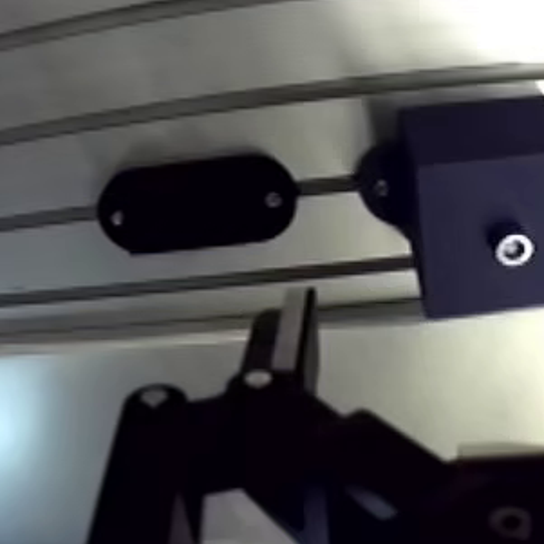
From the image, the width of the black oval block @ column 219, row 201 is estimated at 0.04 metres.
In the depth comparison of the dark cube-shaped block @ column 497, row 152 and the black oval block @ column 219, row 201, the closer one is the dark cube-shaped block.
